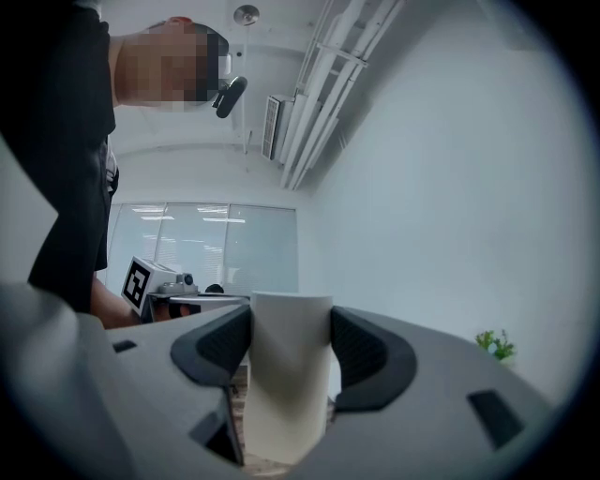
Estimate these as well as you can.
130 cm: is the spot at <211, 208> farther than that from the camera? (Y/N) Y
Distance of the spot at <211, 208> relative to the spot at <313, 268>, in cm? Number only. 187.1
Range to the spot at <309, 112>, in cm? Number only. 116.8
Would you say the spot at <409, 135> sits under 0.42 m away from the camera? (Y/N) N
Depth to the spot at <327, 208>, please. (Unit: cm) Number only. 193.1
